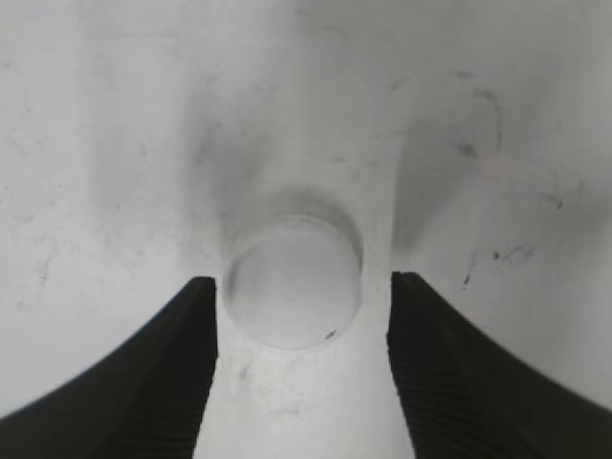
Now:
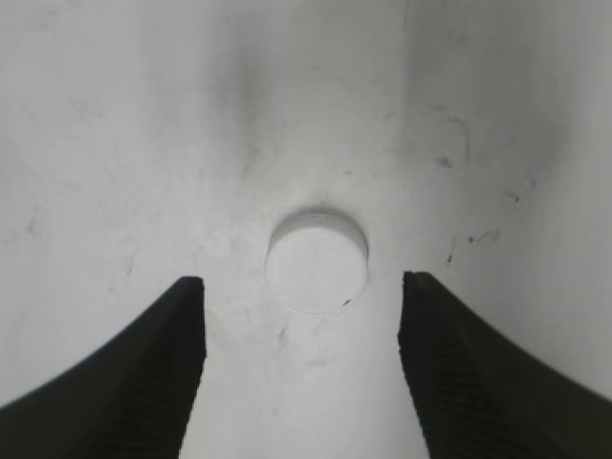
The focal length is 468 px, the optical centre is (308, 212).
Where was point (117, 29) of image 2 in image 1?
out of view
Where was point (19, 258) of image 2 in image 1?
out of view
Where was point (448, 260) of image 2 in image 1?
[465, 282]
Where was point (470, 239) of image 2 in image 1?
[496, 255]
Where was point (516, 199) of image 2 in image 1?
[559, 204]
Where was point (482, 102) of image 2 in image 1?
[521, 71]
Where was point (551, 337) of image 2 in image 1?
[592, 388]
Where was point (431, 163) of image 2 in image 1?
[449, 152]
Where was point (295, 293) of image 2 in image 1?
[261, 318]
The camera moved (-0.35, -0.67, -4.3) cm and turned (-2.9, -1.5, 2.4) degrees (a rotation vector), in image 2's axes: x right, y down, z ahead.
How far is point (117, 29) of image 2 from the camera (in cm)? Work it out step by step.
In image 1: out of view, so can't triangulate
Depth by eye ≈ 15.5 cm
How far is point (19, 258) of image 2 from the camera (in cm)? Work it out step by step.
In image 1: out of view, so can't triangulate
Depth by eye ≈ 18.8 cm
